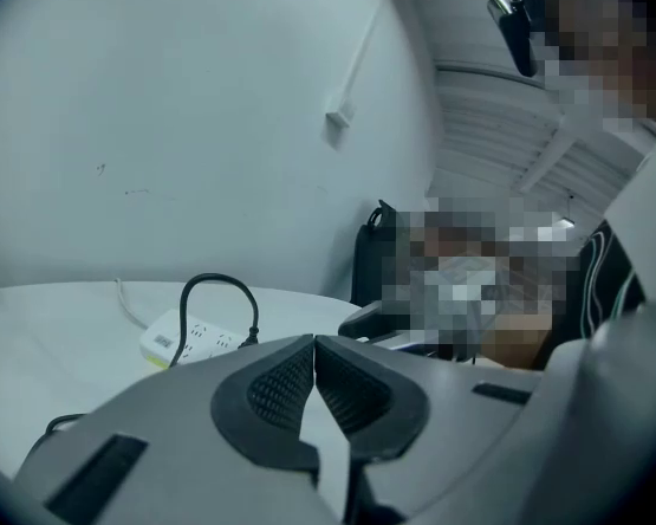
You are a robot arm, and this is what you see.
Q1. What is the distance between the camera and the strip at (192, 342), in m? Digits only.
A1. 0.203

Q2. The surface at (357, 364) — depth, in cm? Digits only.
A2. 7.5

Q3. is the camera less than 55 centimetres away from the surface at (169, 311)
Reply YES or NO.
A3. YES

